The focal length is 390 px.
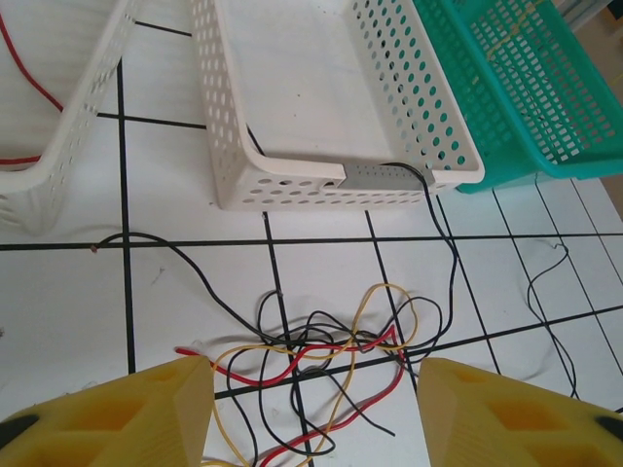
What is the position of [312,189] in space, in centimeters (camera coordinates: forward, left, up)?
(26.9, -0.2, 3.2)

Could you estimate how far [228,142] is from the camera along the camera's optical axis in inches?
9.83

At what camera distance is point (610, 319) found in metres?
0.462

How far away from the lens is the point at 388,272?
0.333 meters

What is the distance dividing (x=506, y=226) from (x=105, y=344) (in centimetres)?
41.7

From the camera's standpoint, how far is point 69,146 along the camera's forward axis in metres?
0.212

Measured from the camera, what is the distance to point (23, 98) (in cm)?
24.7

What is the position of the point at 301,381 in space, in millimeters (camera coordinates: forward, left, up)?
(260, 6, -99)

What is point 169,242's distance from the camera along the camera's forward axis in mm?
257

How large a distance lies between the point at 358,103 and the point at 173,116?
7.65 inches

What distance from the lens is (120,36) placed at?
24.5cm

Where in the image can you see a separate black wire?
(531,284)

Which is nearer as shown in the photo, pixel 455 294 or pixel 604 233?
pixel 455 294

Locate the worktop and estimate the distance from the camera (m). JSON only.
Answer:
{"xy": [98, 311], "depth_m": 0.222}

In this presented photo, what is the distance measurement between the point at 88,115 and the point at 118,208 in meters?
0.060

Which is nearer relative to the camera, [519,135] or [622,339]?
[519,135]

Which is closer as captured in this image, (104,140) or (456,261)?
(104,140)

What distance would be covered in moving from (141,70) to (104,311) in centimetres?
19.2

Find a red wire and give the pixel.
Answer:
[35, 85]

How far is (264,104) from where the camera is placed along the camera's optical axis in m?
0.341
